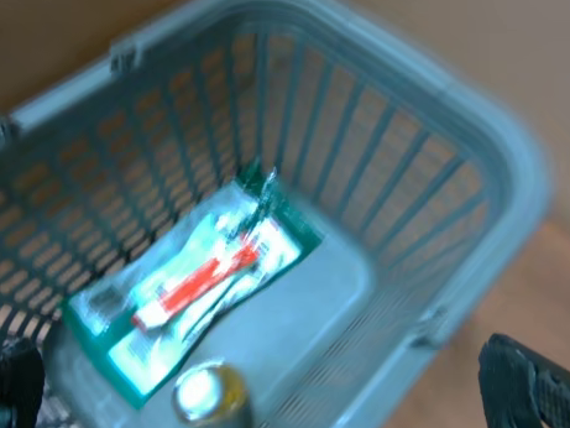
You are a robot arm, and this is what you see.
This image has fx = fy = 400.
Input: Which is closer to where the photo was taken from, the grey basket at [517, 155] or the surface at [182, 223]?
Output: The grey basket at [517, 155].
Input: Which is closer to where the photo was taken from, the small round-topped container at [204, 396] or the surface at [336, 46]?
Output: The small round-topped container at [204, 396].
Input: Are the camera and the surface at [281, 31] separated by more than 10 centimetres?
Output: Yes.
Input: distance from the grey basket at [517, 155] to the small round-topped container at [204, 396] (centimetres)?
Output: ~26.5 centimetres.
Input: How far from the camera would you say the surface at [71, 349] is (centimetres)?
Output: ~41.4 centimetres.
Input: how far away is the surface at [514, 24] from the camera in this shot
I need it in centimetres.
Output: ~45.6 centimetres.
